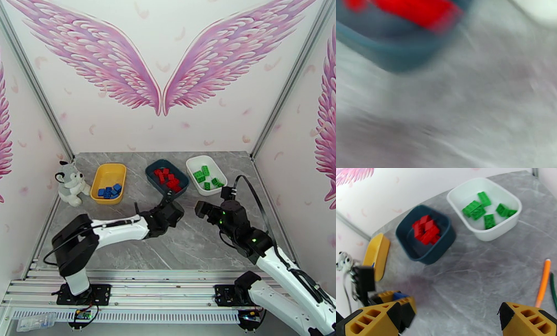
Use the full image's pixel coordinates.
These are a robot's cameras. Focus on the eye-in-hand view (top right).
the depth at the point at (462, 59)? Roughly 8.7 inches.
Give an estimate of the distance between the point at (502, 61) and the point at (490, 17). Roughly 2.4 inches.
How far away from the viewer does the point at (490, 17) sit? Roughly 9.8 inches.
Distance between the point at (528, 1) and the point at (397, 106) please Roughly 7.4 inches.
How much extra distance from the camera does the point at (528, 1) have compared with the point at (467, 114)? Roughly 1.3 inches.
